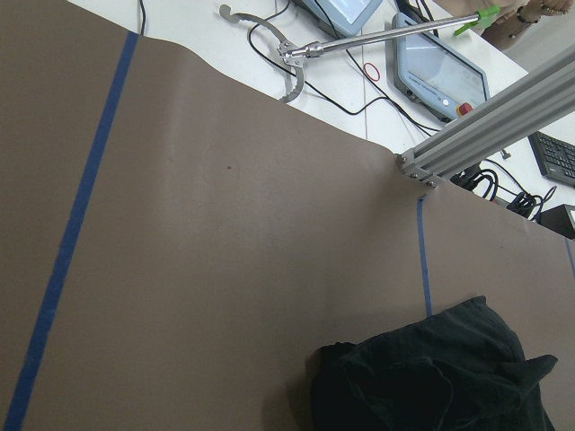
Operator: Report the point-to-point distance between point (353, 242) and point (452, 61). In centimetres, please. Round it.
Robot: 71 cm.
Operator: the depth at point (452, 61)? In centimetres, please. Round it.
Robot: 98 cm.
Operator: Point (367, 189) and point (315, 371): which is further from the camera?
Robot: Point (367, 189).
Operator: Which one is more distant from the lens: point (353, 242) or point (104, 211)?
Robot: Point (353, 242).
Operator: point (34, 258) or point (463, 260) nearer to camera
Robot: Point (34, 258).
